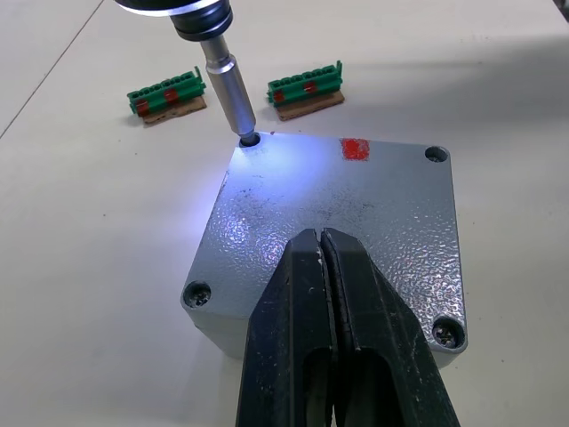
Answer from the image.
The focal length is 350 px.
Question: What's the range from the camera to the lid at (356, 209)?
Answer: 4.5 inches.

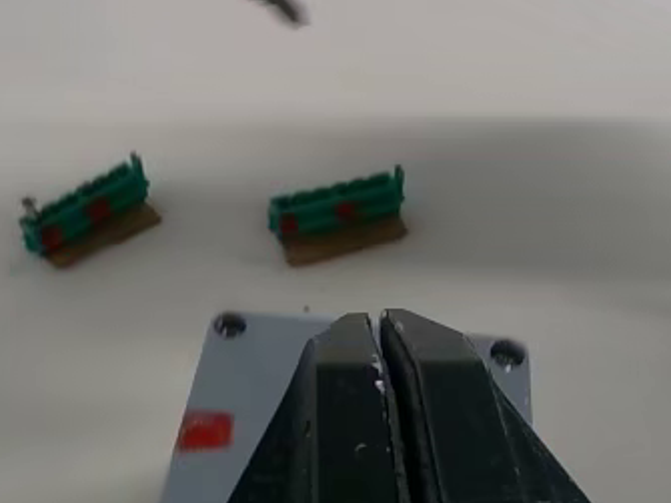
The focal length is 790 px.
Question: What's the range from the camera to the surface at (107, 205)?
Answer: 10.4 inches.

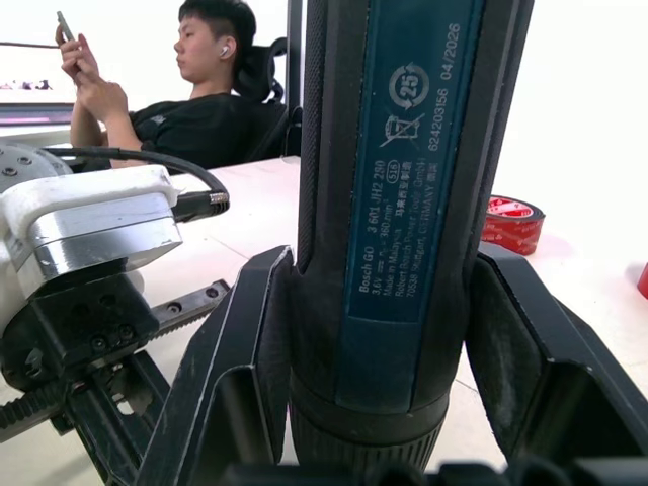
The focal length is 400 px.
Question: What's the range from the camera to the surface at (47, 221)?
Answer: 3.9 inches.

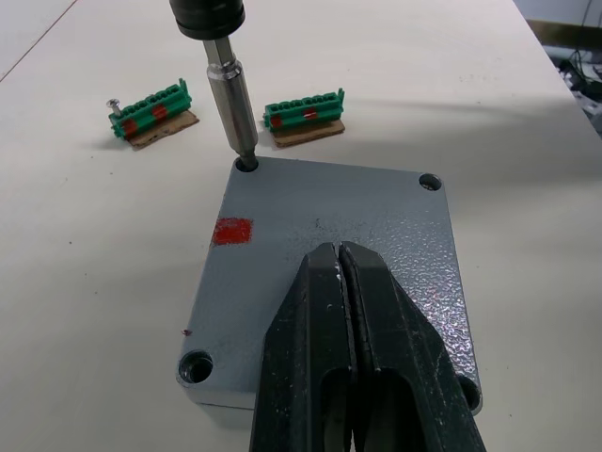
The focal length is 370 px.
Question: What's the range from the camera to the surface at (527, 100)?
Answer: 9.7 inches.

